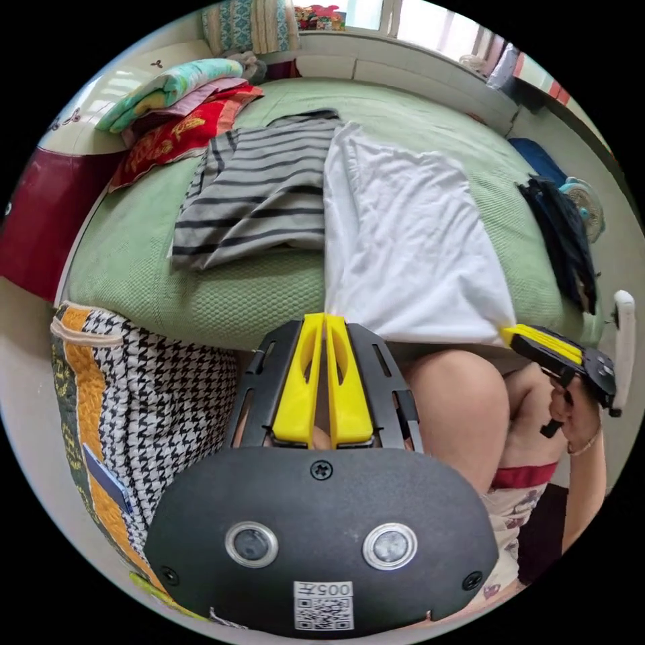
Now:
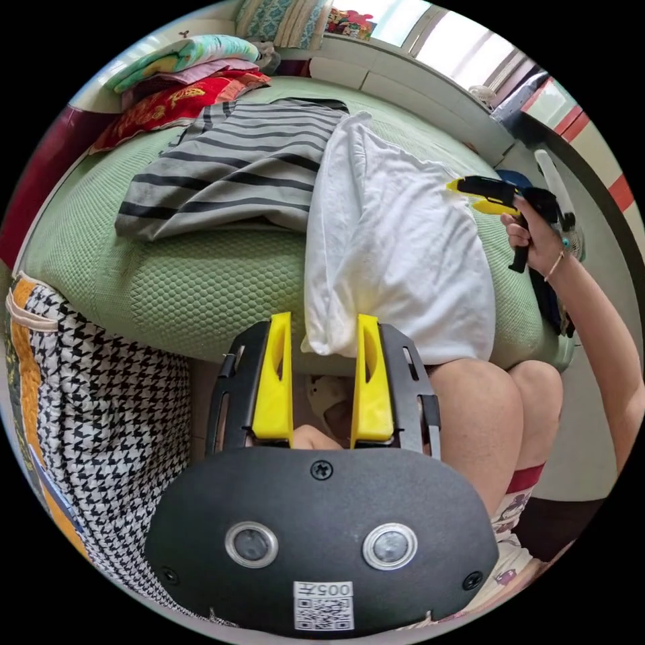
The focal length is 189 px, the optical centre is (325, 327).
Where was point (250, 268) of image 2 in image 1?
[281, 282]
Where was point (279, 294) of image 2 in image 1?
[305, 299]
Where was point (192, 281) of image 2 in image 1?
[239, 296]
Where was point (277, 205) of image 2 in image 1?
[293, 232]
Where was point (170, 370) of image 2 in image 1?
[222, 364]
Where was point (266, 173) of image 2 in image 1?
[280, 205]
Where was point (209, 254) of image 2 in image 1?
[249, 275]
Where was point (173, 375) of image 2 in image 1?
[224, 368]
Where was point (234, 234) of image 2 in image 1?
[265, 258]
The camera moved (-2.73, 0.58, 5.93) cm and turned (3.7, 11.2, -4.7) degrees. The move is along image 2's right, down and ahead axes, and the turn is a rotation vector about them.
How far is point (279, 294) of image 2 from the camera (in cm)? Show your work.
Match in image 1: (305, 299)
Lens distortion: small
With the camera's turn undone = (305, 299) rotated by (-3.7, -11.2, 4.7) degrees = (269, 307)
Parallax in y = 307 - 294 = 13 px
Pixels from centre = 307 - 327 = -20 px
Depth = (focal length * move down - pixels from centre * move ahead) / parallax = (189 * 0.58 - (-20) * 5.93) / 13 = (109.62 - (-118.6)) / 13 = 228.22 / 13 = 17.6 cm
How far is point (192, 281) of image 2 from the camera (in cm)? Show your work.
Match in image 1: (239, 296)
Lens distortion: too large to triangulate
Estimated depth ≈ 14.8 cm
